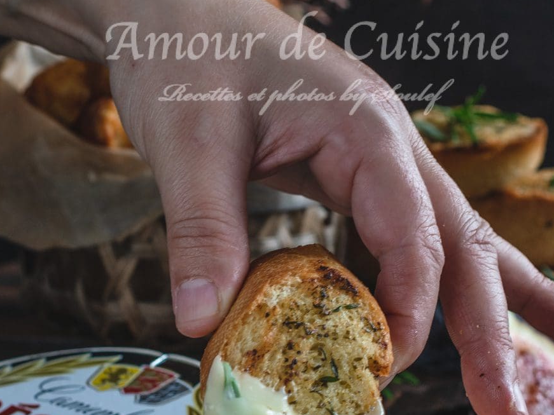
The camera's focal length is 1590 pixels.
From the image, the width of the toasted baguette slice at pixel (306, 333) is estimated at 2 in.
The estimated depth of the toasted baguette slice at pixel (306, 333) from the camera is 17 in.
